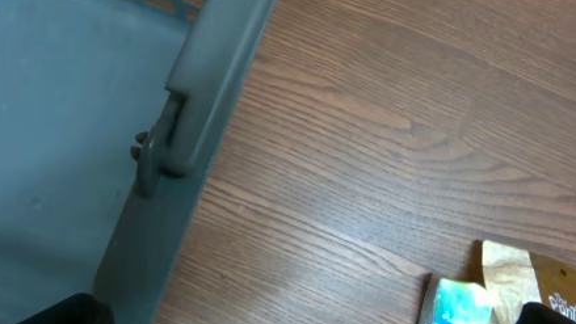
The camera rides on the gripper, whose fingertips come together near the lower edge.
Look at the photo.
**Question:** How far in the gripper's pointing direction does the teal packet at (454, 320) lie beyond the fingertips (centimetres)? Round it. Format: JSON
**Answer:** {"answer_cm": 19}

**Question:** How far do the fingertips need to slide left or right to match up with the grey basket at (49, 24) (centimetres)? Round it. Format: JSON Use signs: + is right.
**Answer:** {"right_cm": -21}

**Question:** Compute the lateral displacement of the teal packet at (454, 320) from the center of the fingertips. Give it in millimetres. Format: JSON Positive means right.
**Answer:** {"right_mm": 121}

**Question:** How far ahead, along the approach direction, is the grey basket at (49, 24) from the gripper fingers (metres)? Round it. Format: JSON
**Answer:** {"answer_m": 0.29}

